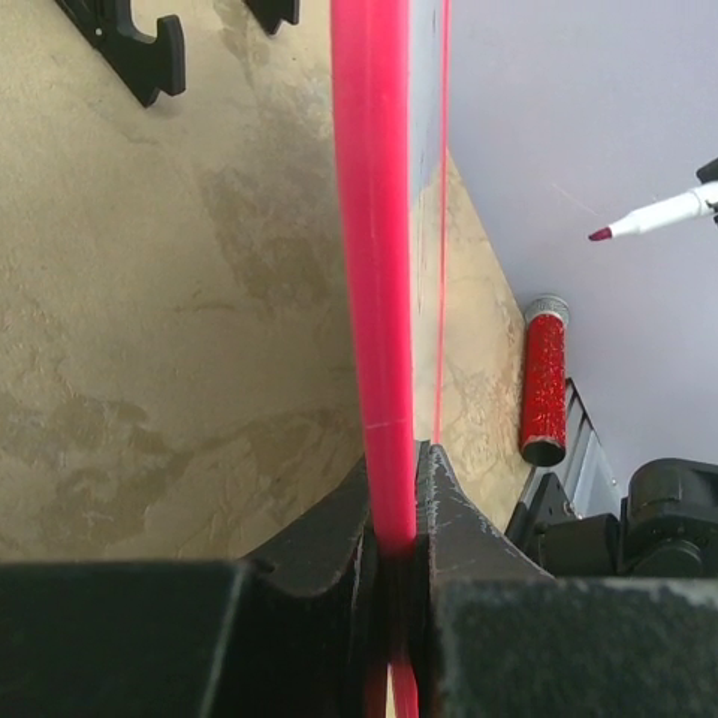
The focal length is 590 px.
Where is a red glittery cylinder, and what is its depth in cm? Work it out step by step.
Position in the image: (543, 380)
Opposite edges: (522, 380), (566, 382)
Apparent span = √((566 - 522)² + (382 - 380)²) = 44 px
Real span ≈ 4.2 cm
Depth = focal length · real span / apparent span = 590 · 4.2 / 44 = 56.3 cm
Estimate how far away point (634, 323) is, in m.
0.661
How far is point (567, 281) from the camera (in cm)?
66.4
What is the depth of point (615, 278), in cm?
64.7
